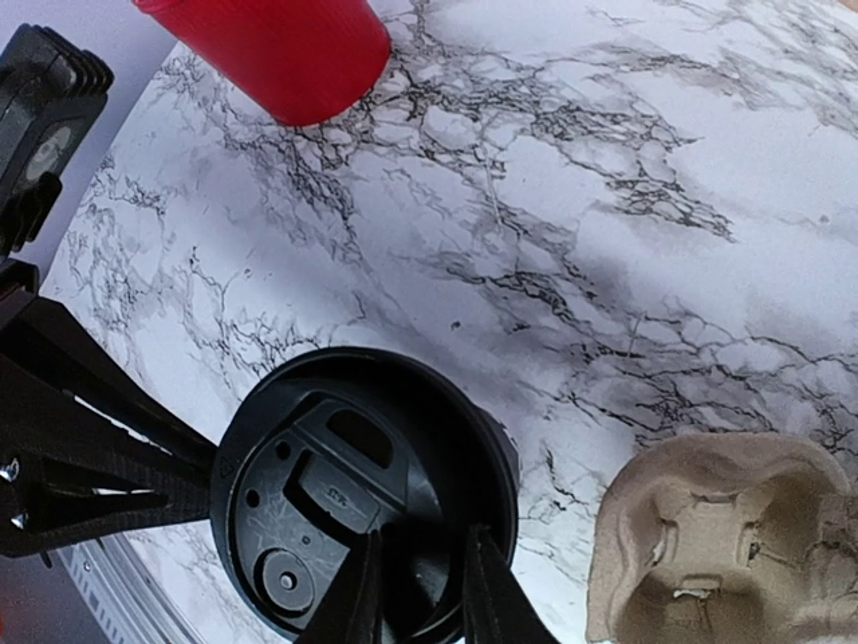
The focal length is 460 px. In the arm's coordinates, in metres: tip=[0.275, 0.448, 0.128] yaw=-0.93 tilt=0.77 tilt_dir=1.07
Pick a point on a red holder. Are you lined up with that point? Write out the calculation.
Red holder: pixel (304, 57)
Going straight down, the gripper lands at: (423, 552)
Error right in the image ≈ -0.094 m
Error up in the image ≈ 0.231 m
Image right, in the arm's axes = (cos(yaw), sin(yaw)) = (cos(-0.93), sin(-0.93)) = (0.598, -0.802)
Image up, in the arm's axes = (-sin(yaw), cos(yaw)) = (0.802, 0.598)
Move = error right × image right + error up × image up = -0.094 × (0.598, -0.802) + 0.231 × (0.802, 0.598) = (0.129, 0.214) m
Goal = tip + move = (0.275, 0.448) + (0.129, 0.214) = (0.404, 0.662) m
Length of the move = √(0.129² + 0.214²) = 0.250 m
Lined up (within 0.02 m)? 0.250 ≥ 0.02, so no
